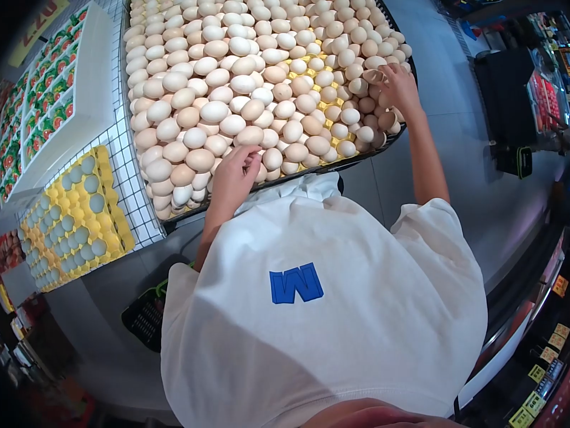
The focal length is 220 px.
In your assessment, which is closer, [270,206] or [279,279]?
[279,279]

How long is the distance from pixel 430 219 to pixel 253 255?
26.9 centimetres

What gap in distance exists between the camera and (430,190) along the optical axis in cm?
34.7

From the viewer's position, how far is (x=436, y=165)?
342 mm

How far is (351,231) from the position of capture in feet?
0.867

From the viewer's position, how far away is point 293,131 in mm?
454

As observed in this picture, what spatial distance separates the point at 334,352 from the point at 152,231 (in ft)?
1.727

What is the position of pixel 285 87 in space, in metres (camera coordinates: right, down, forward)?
(-0.005, -0.276, 0.422)

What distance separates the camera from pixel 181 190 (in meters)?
0.415

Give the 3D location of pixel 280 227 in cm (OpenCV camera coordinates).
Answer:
(-0.6, 2.1, 33.5)

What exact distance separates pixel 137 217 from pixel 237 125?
1.165ft

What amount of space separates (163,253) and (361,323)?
1404 millimetres

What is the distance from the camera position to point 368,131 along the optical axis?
465 mm

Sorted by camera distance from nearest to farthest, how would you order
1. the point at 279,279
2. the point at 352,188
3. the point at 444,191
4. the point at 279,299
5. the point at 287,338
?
the point at 287,338 < the point at 279,299 < the point at 279,279 < the point at 444,191 < the point at 352,188

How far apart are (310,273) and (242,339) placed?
0.335ft

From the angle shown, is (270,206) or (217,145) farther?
(217,145)

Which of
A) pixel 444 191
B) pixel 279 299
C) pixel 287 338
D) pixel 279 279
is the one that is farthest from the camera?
pixel 444 191

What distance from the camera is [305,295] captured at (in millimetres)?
212

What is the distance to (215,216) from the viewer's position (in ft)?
1.142

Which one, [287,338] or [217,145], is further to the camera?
[217,145]

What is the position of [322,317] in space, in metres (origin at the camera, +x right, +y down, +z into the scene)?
(0.034, 0.097, 0.188)

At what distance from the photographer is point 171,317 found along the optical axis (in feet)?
0.732

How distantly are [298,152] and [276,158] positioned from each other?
0.171 ft
